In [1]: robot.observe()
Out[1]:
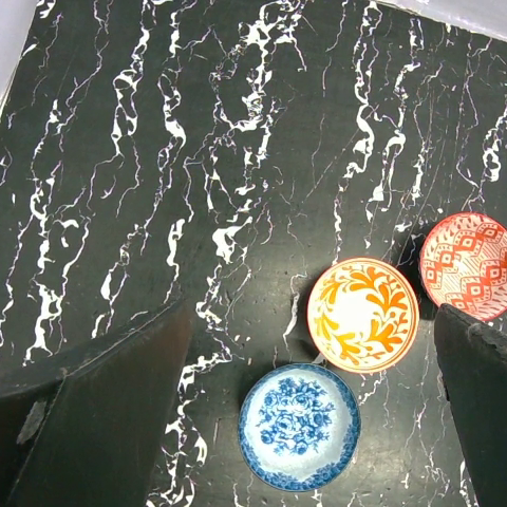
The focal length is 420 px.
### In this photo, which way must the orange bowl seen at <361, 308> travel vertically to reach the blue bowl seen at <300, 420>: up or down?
down

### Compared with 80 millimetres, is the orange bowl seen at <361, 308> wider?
yes

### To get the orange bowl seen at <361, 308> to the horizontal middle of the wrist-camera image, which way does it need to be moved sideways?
left

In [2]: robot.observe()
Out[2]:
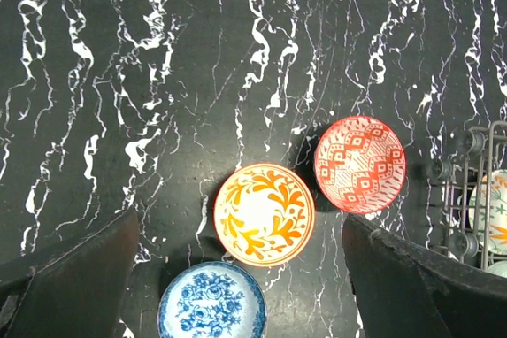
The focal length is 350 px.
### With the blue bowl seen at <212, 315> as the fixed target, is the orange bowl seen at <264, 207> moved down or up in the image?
down

